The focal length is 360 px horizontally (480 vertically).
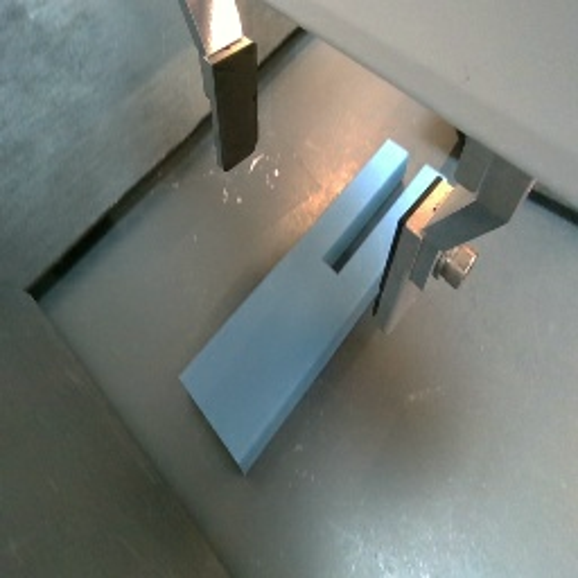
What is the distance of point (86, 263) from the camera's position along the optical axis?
196 millimetres

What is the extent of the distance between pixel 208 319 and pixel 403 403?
0.095 m

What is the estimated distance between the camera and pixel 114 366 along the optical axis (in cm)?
16.8

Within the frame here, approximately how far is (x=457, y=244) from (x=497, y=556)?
3.69 inches

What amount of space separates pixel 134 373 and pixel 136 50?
14.4 cm

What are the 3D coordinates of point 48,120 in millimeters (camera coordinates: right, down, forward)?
(-124, -68, 185)

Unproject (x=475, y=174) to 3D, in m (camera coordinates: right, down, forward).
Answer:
(0.048, -0.022, 0.087)

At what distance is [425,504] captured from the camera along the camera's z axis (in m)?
0.136

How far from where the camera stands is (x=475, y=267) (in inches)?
7.09

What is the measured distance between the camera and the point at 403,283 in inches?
4.41

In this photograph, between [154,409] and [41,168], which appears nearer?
[154,409]

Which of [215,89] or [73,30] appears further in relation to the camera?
[73,30]

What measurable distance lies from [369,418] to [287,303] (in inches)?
2.02

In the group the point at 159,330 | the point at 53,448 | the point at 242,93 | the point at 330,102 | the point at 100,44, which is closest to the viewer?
the point at 53,448

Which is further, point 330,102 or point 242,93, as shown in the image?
point 330,102

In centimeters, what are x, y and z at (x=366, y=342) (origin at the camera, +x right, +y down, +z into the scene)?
(4.0, 1.8, 16.6)

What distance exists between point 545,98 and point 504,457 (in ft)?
0.417

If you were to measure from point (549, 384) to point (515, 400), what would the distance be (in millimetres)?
17

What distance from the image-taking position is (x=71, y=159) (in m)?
0.190

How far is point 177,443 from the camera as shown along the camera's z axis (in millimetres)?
151

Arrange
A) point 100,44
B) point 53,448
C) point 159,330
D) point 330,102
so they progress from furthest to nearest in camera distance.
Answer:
1. point 330,102
2. point 100,44
3. point 159,330
4. point 53,448

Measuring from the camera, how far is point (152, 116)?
21.2cm

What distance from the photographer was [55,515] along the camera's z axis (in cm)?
10.7
